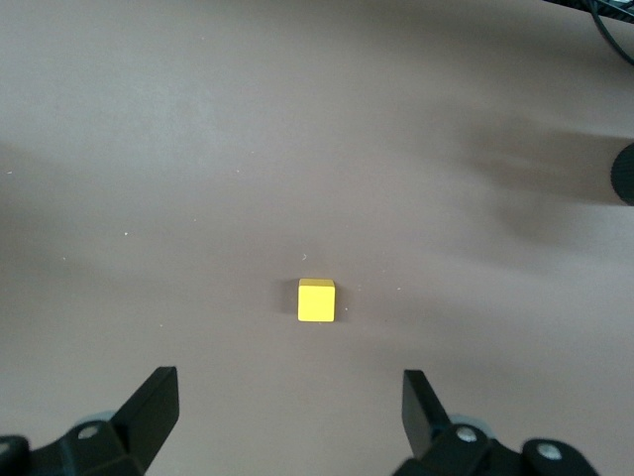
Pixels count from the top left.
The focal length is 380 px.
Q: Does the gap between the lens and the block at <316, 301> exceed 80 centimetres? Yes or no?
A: No.
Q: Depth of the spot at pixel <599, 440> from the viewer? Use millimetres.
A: It's about 595 millimetres away.
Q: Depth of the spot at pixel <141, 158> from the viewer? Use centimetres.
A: The depth is 55.1 centimetres.
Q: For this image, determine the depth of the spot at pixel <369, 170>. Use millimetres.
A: Estimated at 550 millimetres.
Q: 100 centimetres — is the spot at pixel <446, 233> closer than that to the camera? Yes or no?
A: Yes.
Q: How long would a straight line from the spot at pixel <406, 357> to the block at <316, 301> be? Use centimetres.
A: Roughly 17.5 centimetres in a straight line.
